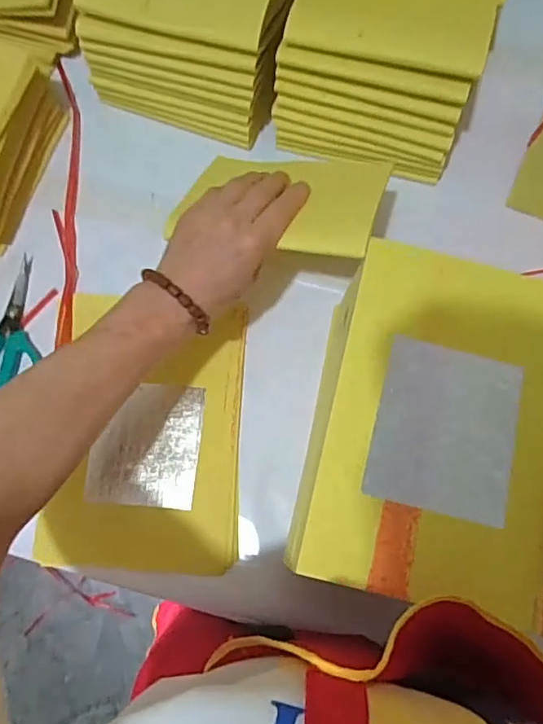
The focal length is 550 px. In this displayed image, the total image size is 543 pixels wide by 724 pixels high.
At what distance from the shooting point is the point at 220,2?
46.1 centimetres

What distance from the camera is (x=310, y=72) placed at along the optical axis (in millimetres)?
474

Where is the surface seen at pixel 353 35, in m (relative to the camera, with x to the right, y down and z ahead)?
(0.066, -0.260, 0.443)

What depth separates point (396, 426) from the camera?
0.348 metres

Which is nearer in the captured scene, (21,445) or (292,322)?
(21,445)

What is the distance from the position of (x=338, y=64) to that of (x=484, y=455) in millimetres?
339

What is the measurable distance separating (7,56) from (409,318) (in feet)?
1.508

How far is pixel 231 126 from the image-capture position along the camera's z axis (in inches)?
20.78

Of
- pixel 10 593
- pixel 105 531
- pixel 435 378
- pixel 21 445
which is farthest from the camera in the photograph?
pixel 10 593

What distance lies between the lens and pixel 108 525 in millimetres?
447

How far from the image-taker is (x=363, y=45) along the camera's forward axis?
1.458 ft

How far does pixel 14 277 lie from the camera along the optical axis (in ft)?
1.695

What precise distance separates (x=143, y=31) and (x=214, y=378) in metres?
0.298

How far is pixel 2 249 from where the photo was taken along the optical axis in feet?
1.726

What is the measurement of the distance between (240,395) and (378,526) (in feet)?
0.636

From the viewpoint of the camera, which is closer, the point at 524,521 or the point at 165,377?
the point at 524,521

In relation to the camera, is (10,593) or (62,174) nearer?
(62,174)

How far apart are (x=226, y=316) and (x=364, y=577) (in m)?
0.270

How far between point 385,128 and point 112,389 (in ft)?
1.093

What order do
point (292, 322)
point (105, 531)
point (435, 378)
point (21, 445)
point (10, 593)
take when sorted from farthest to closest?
point (10, 593)
point (292, 322)
point (105, 531)
point (435, 378)
point (21, 445)

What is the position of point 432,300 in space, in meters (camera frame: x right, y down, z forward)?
(0.107, -0.040, 0.362)

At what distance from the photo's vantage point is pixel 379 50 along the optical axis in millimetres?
443

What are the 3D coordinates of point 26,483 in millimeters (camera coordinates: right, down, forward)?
(-134, 67, 305)
